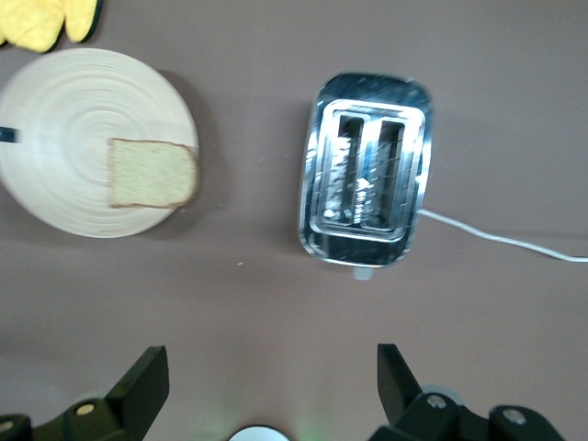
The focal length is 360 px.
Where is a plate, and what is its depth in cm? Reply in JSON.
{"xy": [76, 98], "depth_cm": 61.5}
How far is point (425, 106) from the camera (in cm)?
43.9
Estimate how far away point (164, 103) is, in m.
0.61
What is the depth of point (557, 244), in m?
0.63
